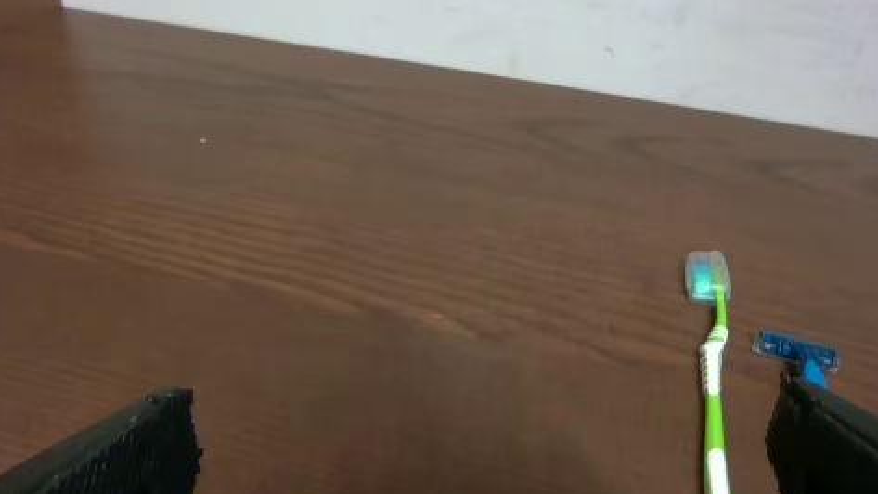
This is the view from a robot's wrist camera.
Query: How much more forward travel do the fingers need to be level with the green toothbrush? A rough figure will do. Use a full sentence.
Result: The forward offset of the green toothbrush from the gripper's fingertips along the approach axis is 229 millimetres.
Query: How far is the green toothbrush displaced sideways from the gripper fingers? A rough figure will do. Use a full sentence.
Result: Laterally, the green toothbrush lies away from the gripper tips by 141 millimetres to the right.
